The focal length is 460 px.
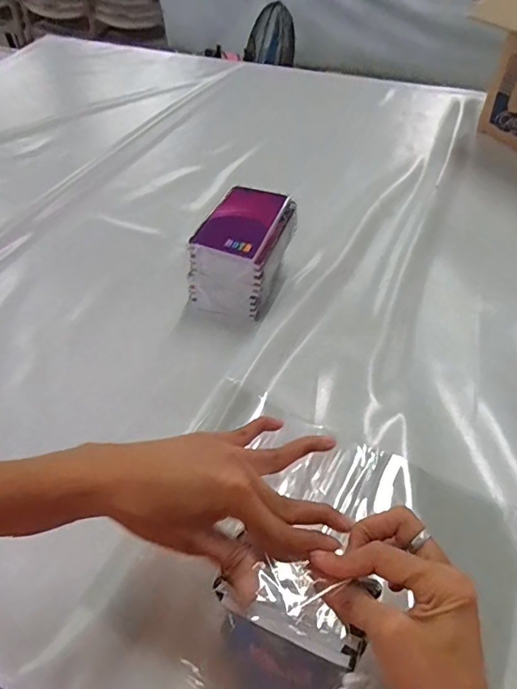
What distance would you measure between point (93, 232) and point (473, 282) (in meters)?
0.581

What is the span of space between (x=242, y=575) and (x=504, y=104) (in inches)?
38.05

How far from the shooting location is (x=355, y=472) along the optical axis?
0.472 metres

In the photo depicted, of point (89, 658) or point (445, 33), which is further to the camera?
point (445, 33)

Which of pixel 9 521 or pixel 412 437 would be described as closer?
pixel 9 521

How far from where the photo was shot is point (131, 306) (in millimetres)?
629

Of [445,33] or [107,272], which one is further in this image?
[445,33]

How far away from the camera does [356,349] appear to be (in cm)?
56.6

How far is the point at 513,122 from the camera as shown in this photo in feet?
2.854

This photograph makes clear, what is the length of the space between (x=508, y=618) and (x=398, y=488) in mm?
135

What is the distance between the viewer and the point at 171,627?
0.382m

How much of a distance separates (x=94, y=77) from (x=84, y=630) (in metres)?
1.301

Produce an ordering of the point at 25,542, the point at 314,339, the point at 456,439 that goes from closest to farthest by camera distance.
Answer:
the point at 25,542
the point at 456,439
the point at 314,339

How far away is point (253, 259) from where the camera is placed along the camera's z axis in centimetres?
52.1

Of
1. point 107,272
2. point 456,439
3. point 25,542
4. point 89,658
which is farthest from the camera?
point 107,272

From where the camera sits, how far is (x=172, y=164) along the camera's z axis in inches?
34.79

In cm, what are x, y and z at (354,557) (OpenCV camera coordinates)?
(5.6, 12.5, 27.1)

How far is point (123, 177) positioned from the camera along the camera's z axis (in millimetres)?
851

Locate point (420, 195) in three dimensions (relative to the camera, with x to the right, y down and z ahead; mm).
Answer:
(277, -253, 786)

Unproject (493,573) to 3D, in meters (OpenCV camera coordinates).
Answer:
(0.209, 0.203, 0.409)

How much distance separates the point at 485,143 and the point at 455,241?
345 mm

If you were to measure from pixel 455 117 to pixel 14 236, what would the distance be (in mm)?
901

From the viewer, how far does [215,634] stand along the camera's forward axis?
1.255ft
